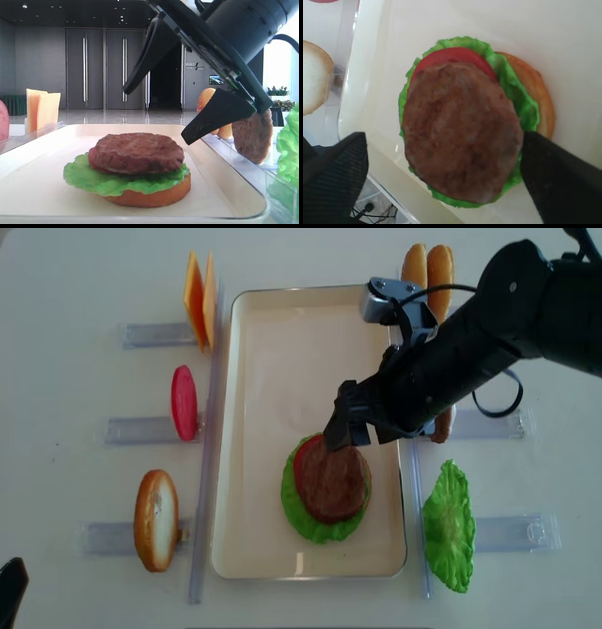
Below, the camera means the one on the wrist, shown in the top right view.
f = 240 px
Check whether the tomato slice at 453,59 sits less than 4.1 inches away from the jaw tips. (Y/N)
Y

